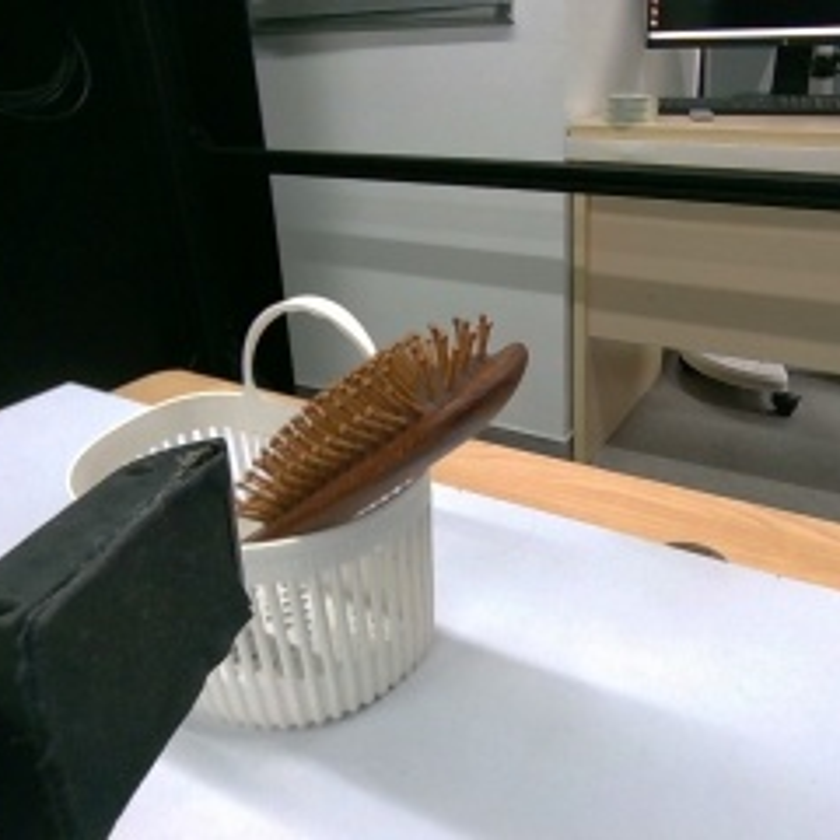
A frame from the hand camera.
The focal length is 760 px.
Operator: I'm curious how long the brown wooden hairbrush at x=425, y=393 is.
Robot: Best guess, 10.8 cm.
